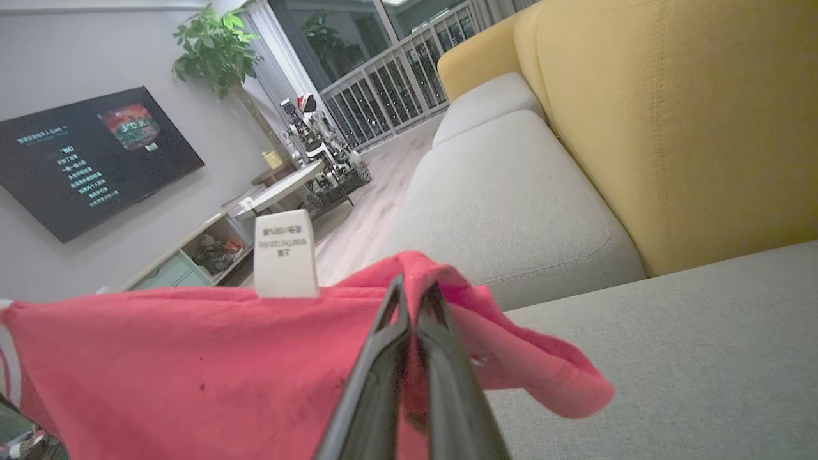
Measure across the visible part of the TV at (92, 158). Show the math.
Actual size: about 77.8 cm
Edge pixels: (63, 105), (122, 210)
Size in pixels = sqrt((122 - 63)^2 + (210 - 105)^2) = 120 px
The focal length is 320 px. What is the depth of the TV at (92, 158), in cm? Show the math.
Distance = focal length * actual size / size in pixels = 320 * 77.8 / 120 = 207.5 cm
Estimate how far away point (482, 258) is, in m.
0.618
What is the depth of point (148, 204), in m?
2.361
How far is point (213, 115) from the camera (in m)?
3.094
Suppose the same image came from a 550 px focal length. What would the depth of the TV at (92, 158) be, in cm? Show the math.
Distance = focal length * actual size / size in pixels = 550 * 77.8 / 120 = 356.6 cm
